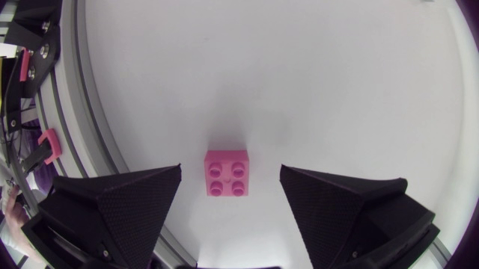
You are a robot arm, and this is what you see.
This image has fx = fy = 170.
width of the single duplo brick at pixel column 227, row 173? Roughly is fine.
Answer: 0.03 metres
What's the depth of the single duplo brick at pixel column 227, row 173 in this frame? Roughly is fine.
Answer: 0.12 metres
